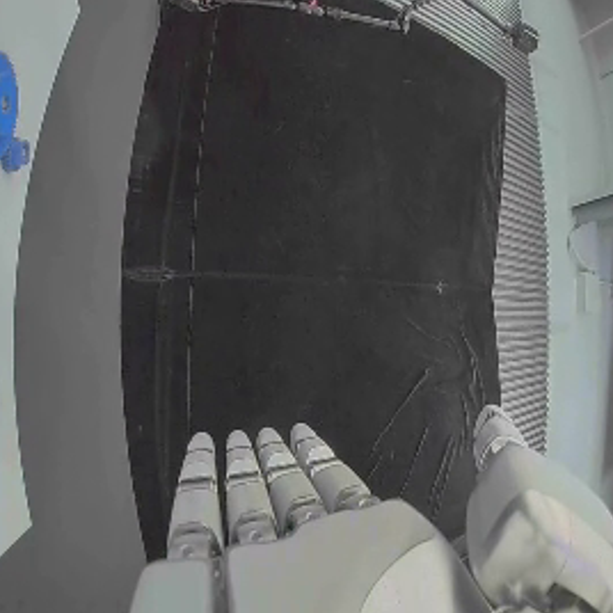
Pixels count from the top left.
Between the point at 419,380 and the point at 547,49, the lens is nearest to the point at 419,380.
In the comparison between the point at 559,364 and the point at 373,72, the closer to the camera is the point at 373,72.
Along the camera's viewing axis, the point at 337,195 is 37.3 inches out.
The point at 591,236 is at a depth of 54.7 inches.
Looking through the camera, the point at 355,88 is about 37.1 inches away.
